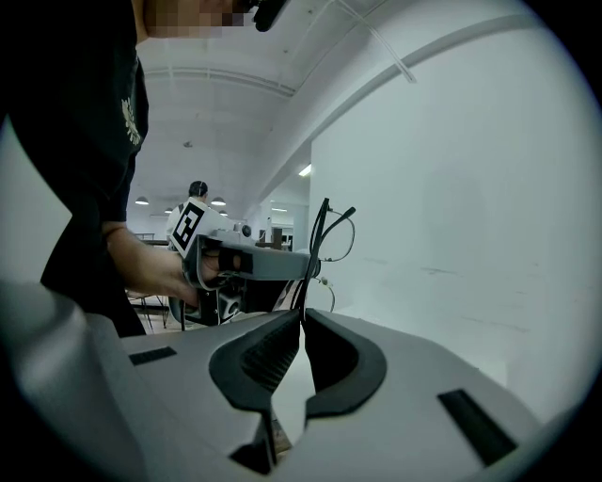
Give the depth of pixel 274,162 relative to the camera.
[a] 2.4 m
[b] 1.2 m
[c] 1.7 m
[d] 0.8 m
[a]
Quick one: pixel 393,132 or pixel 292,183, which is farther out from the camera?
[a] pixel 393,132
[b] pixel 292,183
[b]
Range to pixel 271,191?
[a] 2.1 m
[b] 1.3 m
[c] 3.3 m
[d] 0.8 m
[c]
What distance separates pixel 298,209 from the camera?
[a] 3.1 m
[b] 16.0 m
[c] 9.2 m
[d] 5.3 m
[d]
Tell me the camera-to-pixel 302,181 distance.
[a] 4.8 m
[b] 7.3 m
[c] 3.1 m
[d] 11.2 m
[a]
